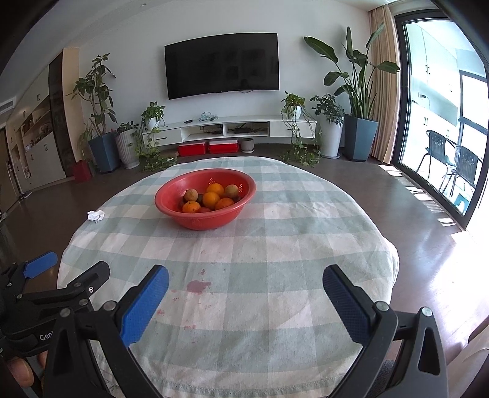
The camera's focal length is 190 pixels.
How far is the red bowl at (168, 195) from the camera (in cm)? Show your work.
Actual size ~ 17.7 cm
Edge pixels: (155, 205), (254, 193)
Size in pixels = sqrt((254 - 155)**2 + (205 - 193)**2) = 100 px
Distance = focal length * actual size / size in pixels = 190 * 17.7 / 100 = 33.6 cm
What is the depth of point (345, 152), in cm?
204.6
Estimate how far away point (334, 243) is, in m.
0.290
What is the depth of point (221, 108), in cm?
204.7
